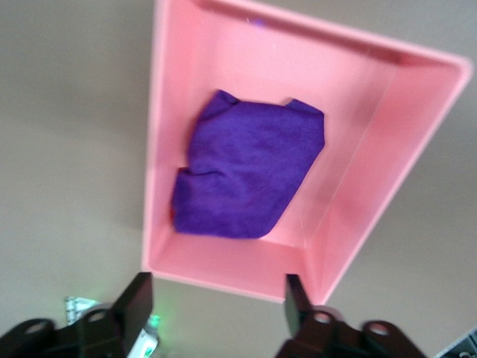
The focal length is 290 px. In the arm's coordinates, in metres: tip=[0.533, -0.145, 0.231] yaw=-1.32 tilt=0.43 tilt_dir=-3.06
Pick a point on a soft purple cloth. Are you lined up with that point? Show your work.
Soft purple cloth: at (254, 151)
Spot straight below the gripper: (242, 138)
Offset right in the image ≈ 0.015 m
Offset up in the image ≈ -0.016 m
Image right, in the arm's axes = (cos(yaw), sin(yaw)) = (cos(-1.32), sin(-1.32)) = (0.248, -0.969)
Image up, in the arm's axes = (-sin(yaw), cos(yaw)) = (0.969, 0.248)
Move = offset right · image right + offset up · image up = 0.015 · (0.248, -0.969) + (-0.016) · (0.969, 0.248) = (-0.012, -0.019) m
Goal = tip + move = (0.533, -0.145) + (-0.012, -0.019) = (0.521, -0.164) m
Distance to move = √((-0.012)² + (-0.019)²) = 0.022 m
Lined up (within 0.02 m)? 0.022 ≥ 0.02, so no
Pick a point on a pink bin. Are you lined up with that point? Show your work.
Pink bin: at (384, 92)
Spot straight below the gripper: (242, 138)
Offset right in the image ≈ 0.162 m
Offset up in the image ≈ 0.052 m
Image right, in the arm's axes = (cos(yaw), sin(yaw)) = (cos(-1.32), sin(-1.32)) = (0.248, -0.969)
Image up, in the arm's axes = (-sin(yaw), cos(yaw)) = (0.969, 0.248)
Move = offset right · image right + offset up · image up = 0.162 · (0.248, -0.969) + 0.052 · (0.969, 0.248) = (0.091, -0.144) m
Goal = tip + move = (0.533, -0.145) + (0.091, -0.144) = (0.624, -0.289) m
Distance to move = √(0.091² + (-0.144)²) = 0.170 m
Lined up (within 0.02 m)? 0.170 ≥ 0.02, so no
